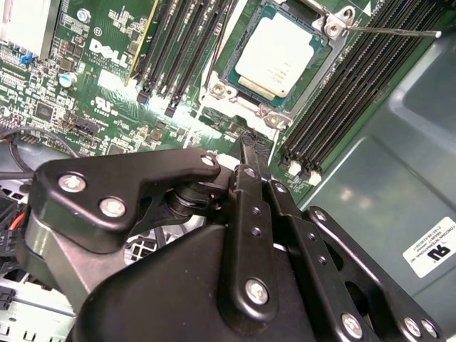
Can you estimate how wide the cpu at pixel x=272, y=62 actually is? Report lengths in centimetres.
4.3 centimetres

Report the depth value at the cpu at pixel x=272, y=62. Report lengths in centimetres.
18.8 centimetres

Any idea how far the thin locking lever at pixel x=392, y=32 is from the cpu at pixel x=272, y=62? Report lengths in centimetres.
7.1 centimetres

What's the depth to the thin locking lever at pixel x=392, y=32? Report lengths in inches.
5.6 inches

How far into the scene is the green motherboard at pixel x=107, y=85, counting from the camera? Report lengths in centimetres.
20.2 centimetres

